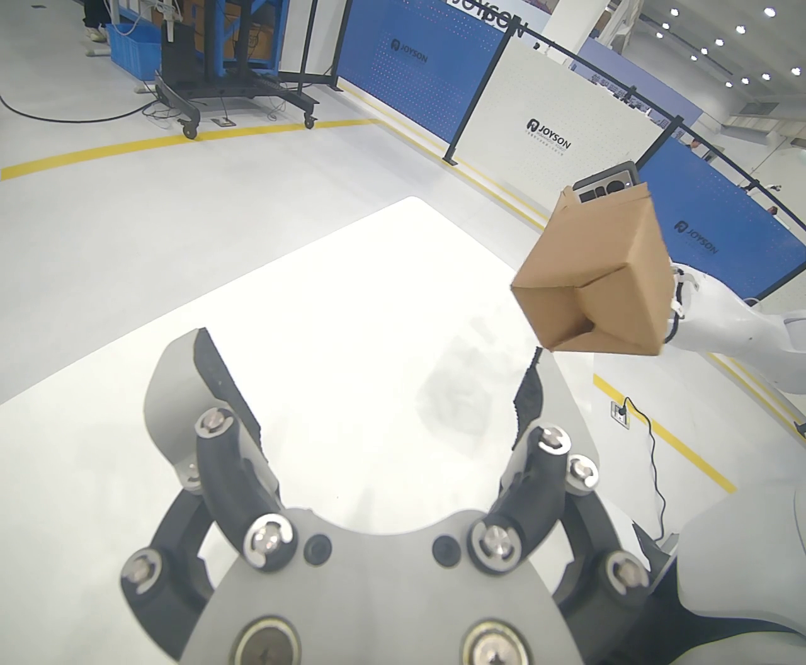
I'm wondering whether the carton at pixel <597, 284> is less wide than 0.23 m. Yep.
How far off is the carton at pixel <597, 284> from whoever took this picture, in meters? 0.193 m.
